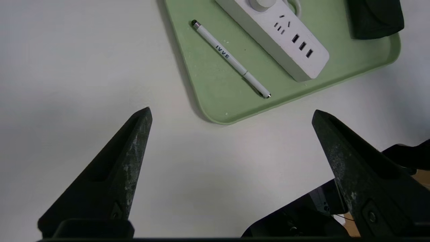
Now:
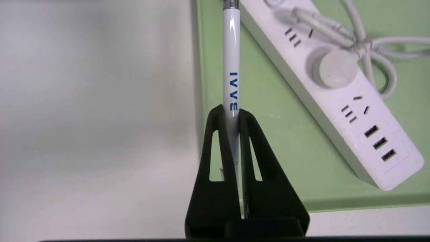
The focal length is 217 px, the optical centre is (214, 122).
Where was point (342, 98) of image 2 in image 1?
[272, 17]
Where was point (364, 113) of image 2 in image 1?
[288, 26]
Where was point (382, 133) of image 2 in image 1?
[302, 38]
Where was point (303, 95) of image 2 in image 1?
[246, 22]
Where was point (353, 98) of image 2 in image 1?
[279, 17]
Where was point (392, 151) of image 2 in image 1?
[310, 50]
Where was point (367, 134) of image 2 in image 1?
[293, 41]
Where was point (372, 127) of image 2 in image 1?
[295, 35]
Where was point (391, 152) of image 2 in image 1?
[310, 51]
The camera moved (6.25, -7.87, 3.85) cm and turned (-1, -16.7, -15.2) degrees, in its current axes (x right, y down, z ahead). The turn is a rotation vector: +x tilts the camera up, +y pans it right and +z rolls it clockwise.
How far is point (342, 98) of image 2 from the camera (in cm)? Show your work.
Match in image 1: (272, 17)
Lens distortion: small
Corrected for the turn = (272, 17) rotated by (1, 16.7, 15.2) degrees = (381, 27)
Shift in y = 27 - 98 = -71 px
Pixels from centre = 27 - 122 = -95 px
Depth = (focal length · move down - pixels from centre · move ahead) / shift = (217 · (-7.87) - (-95) · 3.85) / (-71) = (-1707.79 - (-365.75)) / (-71) = -1342.04 / (-71) = 18.9 cm
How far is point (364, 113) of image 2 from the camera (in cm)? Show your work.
Match in image 1: (288, 26)
Lens distortion: small
Corrected for the turn = (288, 26) rotated by (1, 16.7, 15.2) degrees = (399, 40)
Shift in y = 40 - 113 = -73 px
Pixels from centre = 40 - 122 = -82 px
Depth = (focal length · move down - pixels from centre · move ahead) / shift = (217 · (-7.87) - (-82) · 3.85) / (-73) = (-1707.79 - (-315.7)) / (-73) = -1392.09 / (-73) = 19.1 cm
